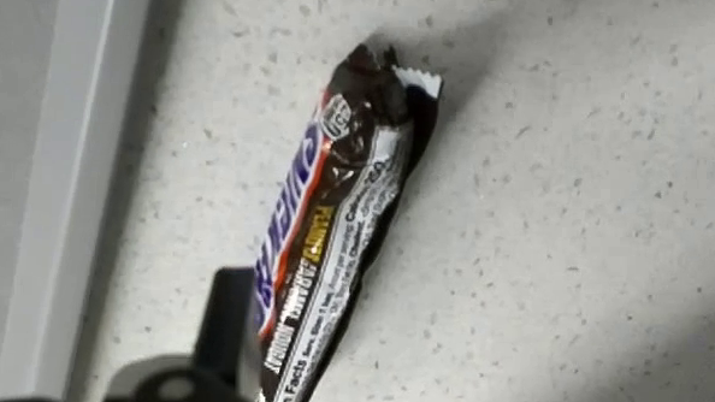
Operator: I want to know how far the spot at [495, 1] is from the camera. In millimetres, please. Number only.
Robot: 242
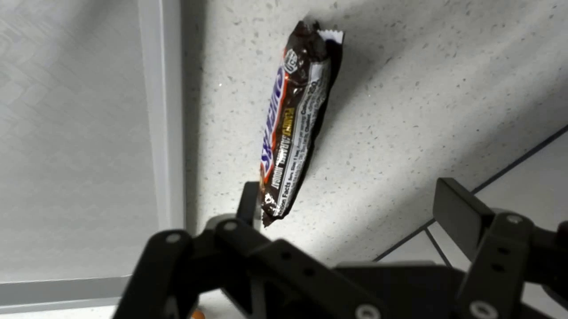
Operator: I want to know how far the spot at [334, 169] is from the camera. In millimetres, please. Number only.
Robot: 245
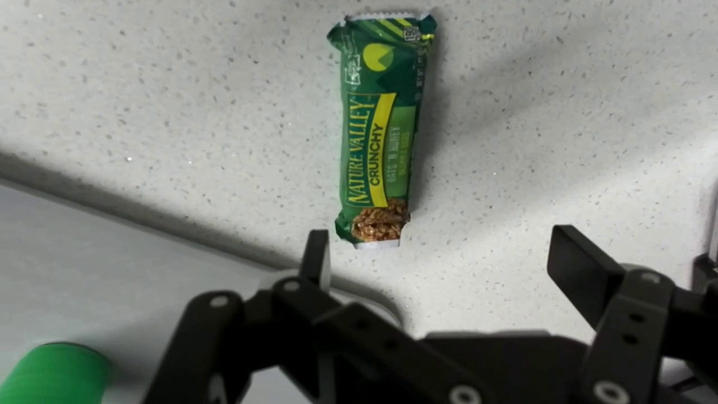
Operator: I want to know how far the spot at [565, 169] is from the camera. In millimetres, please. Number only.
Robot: 263
